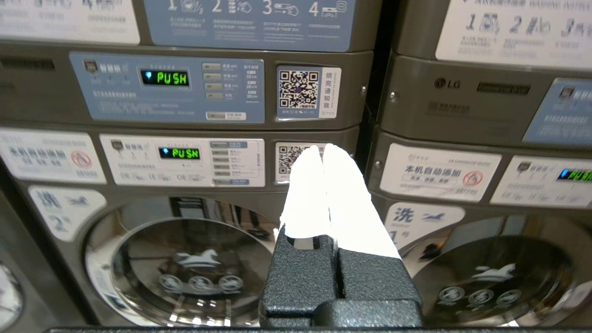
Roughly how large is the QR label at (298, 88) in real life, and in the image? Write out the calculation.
True size ≈ 6.0 cm
Opposite edges: (298, 108), (299, 70)
Apparent size = √((299 - 298)² + (108 - 70)²) = 38 px
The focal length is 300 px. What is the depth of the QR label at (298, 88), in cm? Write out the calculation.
Depth = focal length × true size / apparent size = 300 × 6.0 / 38 = 47.4 cm
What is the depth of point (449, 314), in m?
0.82
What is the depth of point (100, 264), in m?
0.71
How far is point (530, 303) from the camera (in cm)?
81.2
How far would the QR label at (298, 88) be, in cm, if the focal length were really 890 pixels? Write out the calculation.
Depth = focal length × true size / apparent size = 890 × 6.0 / 38 = 140.5 cm
